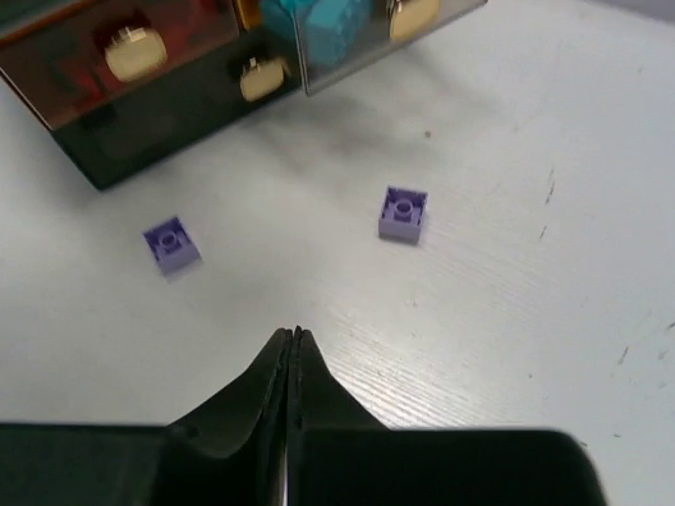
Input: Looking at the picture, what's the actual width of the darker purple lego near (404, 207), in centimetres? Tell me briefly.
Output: Measured across, the darker purple lego near (404, 207) comes to 3.2 centimetres.
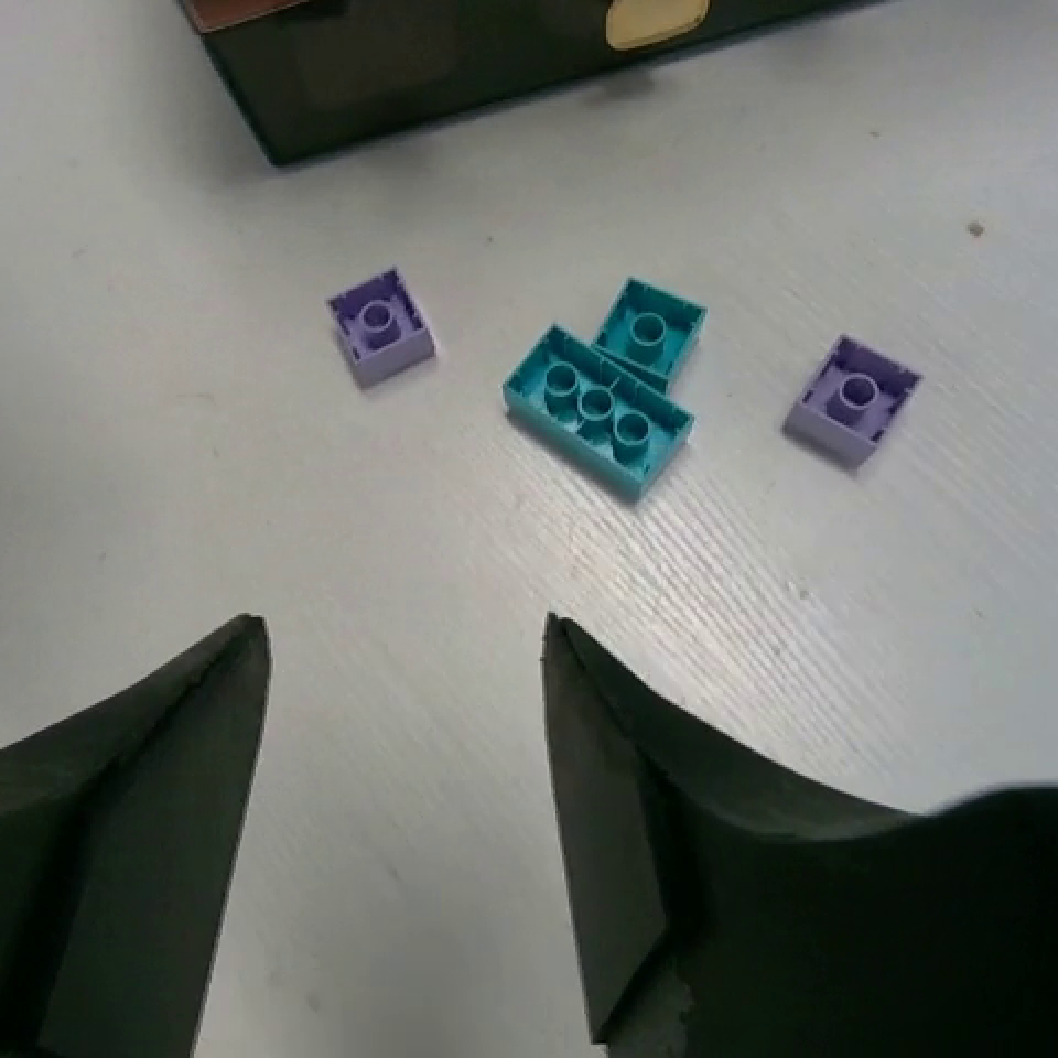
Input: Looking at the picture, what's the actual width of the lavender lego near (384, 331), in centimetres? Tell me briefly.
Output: Measured across, the lavender lego near (384, 331) comes to 3.4 centimetres.
